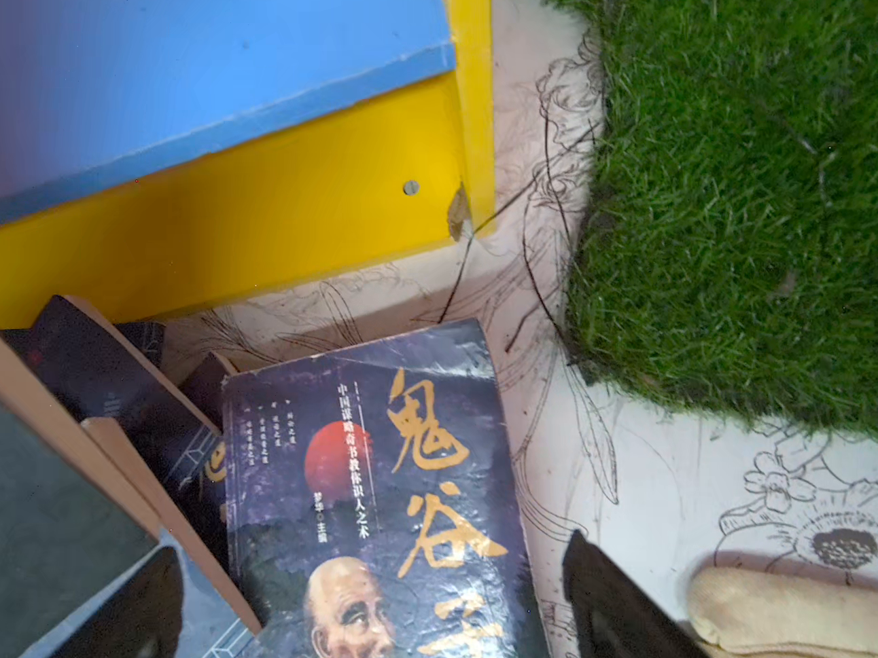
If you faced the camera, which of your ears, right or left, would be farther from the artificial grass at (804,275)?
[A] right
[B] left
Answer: [A]
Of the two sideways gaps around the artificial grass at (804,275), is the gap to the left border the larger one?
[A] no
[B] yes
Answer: [B]
